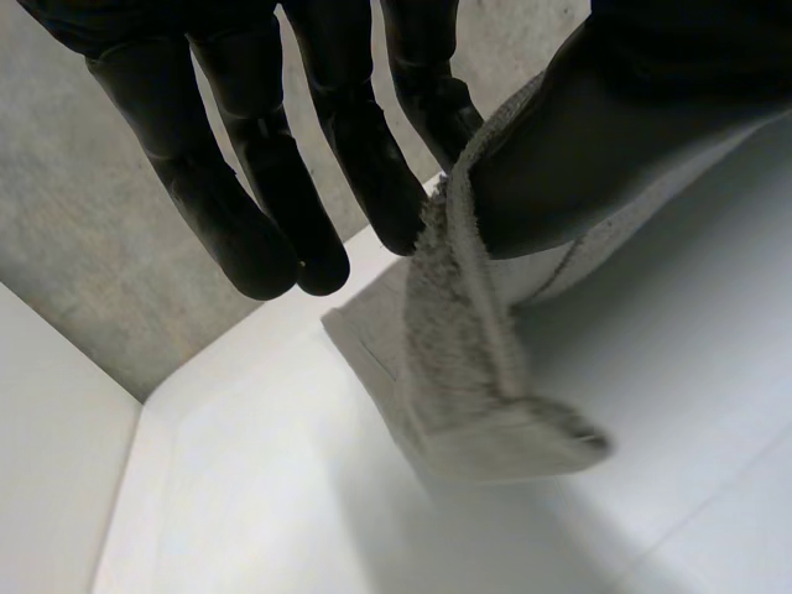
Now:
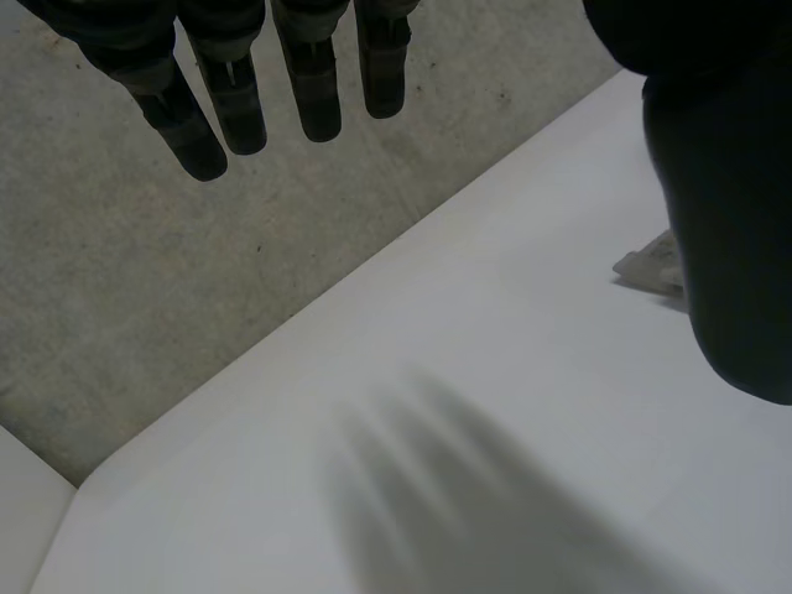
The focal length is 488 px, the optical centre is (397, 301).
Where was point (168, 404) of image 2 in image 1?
[224, 326]
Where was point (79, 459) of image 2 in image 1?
[142, 377]
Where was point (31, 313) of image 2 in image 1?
[92, 234]
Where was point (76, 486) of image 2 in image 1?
[141, 402]
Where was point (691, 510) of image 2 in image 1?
out of view
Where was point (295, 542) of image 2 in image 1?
[399, 446]
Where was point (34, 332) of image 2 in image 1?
[95, 252]
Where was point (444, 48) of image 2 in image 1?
out of view
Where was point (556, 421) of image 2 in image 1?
[674, 334]
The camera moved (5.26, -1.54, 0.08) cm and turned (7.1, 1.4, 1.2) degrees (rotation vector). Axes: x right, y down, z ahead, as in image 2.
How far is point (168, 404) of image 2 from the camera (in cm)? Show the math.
Same point in image 1: (224, 326)
Lens distortion: small
Without the rotation = (224, 326) rotated by (-7.1, -1.4, -1.2) degrees = (209, 392)
Parallax in x = 209 − 168 = 41 px
Pixels from centre = 209 − 397 = -188 px
Depth = (focal length × move right − pixels from centre × move ahead) ÷ parallax = (488 × 5.26 − (-188) × 0.08) ÷ 41 = (2566.88 − (-15.04)) ÷ 41 = 2581.92 ÷ 41 = 63.0 cm
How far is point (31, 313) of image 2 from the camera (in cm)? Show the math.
Same point in image 1: (92, 234)
Lens distortion: small
Without the rotation = (92, 234) rotated by (-7.1, -1.4, -1.2) degrees = (77, 301)
Parallax in x = 77 − 31 = 46 px
Pixels from centre = 77 − 397 = -320 px
Depth = (focal length × move right − pixels from centre × move ahead) ÷ parallax = (488 × 5.26 − (-320) × 0.08) ÷ 46 = (2566.88 − (-25.6)) ÷ 46 = 2592.48 ÷ 46 = 56.4 cm
